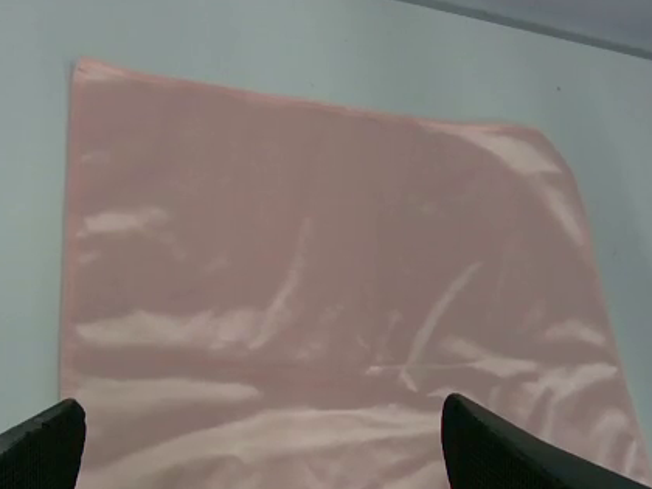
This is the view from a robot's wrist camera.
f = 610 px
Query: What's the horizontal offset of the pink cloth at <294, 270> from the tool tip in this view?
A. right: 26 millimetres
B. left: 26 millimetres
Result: A
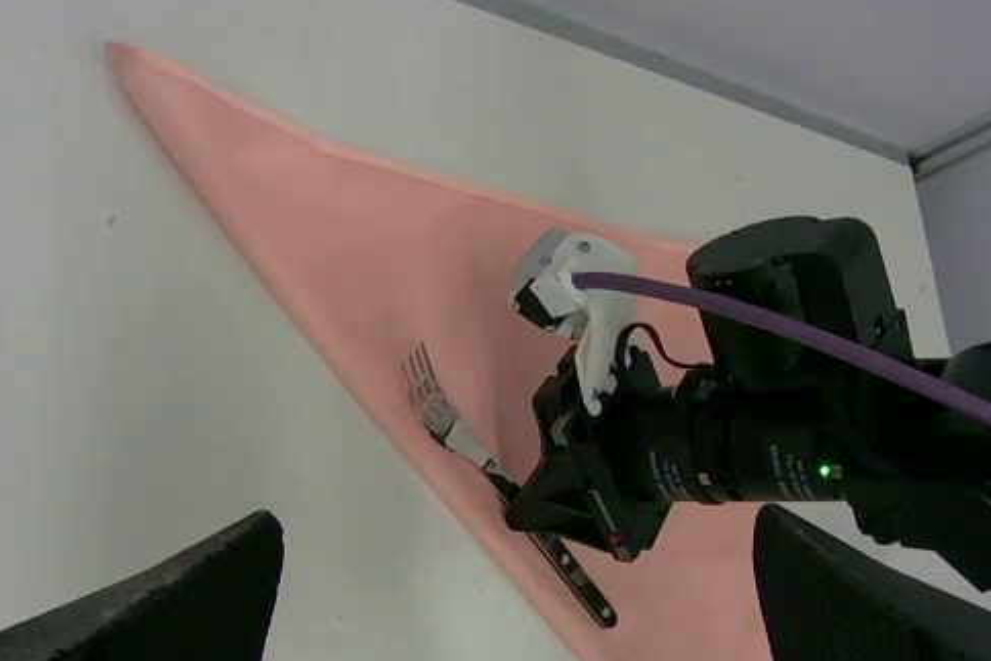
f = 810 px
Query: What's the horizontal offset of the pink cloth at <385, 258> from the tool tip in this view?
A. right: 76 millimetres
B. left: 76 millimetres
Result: B
